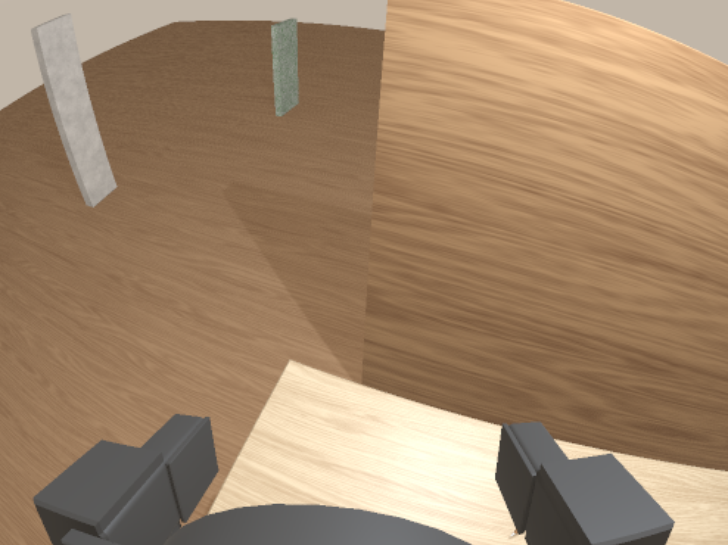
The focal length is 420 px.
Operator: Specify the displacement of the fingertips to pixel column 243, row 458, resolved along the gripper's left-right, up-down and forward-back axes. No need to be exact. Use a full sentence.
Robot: Pixel column 243, row 458 is 13 centimetres to the left, 15 centimetres down and 22 centimetres forward.
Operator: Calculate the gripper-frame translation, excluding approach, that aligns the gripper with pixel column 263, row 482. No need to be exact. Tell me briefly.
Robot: Shift it 11 centimetres to the left and 16 centimetres down.
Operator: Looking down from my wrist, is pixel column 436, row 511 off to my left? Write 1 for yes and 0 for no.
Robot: 0
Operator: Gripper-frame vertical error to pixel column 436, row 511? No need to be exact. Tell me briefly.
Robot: About 19 centimetres down.
